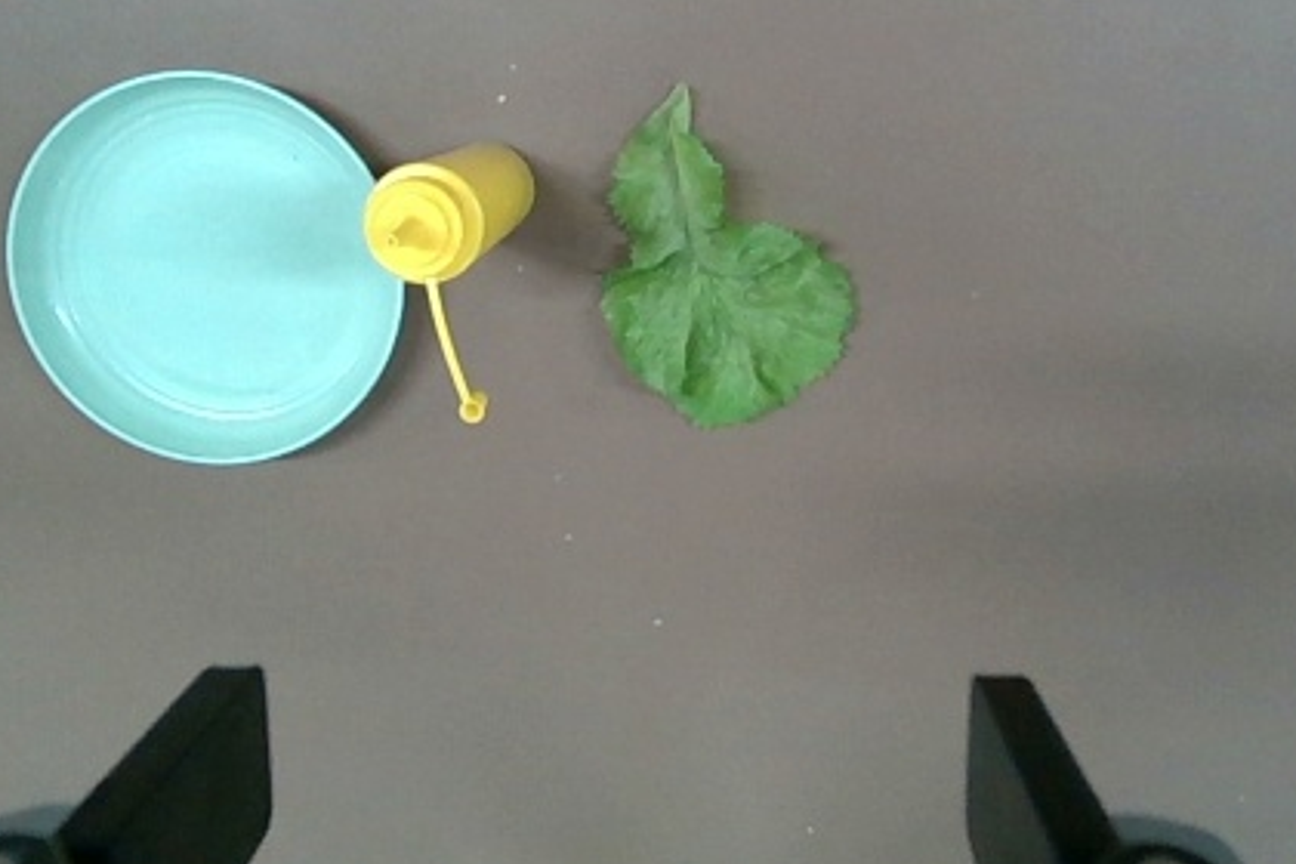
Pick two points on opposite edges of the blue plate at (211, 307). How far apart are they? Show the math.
Physical size ≈ 19.8 cm
Edge pixels: (146, 79), (256, 461)
Size in the image = √((256 - 146)² + (461 - 79)²) = 398 px
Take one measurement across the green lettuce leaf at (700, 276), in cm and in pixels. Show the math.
Physical size ≈ 14.3 cm
Edge pixels: (615, 178), (799, 390)
Size in the image = √((799 - 615)² + (390 - 178)²) = 281 px
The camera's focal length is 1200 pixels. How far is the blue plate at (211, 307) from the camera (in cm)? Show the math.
Distance = focal length · physical size / size in the image = 1200 · 19.8 / 398 = 59.7 cm
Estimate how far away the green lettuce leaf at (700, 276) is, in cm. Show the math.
Distance = focal length · physical size / size in the image = 1200 · 14.3 / 281 = 61.1 cm
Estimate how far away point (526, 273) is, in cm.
61.3
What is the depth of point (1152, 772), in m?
0.66
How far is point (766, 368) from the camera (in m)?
0.61
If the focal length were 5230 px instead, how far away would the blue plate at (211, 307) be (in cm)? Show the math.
Distance = focal length · physical size / size in the image = 5230 · 19.8 / 398 = 260.2 cm
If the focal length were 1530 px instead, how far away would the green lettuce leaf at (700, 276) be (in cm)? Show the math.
Distance = focal length · physical size / size in the image = 1530 · 14.3 / 281 = 77.9 cm
